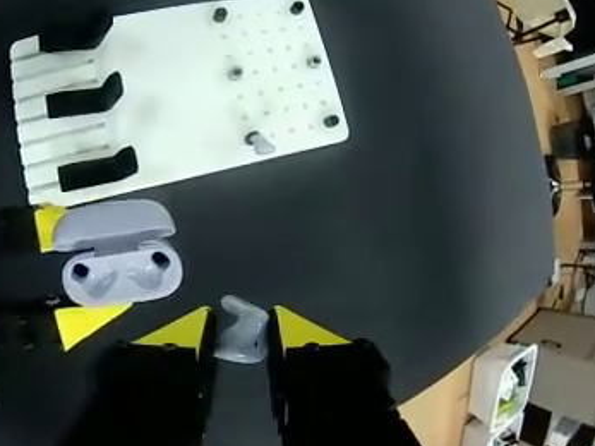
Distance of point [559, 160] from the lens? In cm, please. Around 170.8 cm
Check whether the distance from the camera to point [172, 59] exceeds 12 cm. Yes
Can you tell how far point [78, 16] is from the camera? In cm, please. Around 24.3 cm
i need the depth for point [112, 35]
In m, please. Around 0.253 m
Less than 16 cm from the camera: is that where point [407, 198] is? No
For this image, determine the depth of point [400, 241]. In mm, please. Around 381 mm
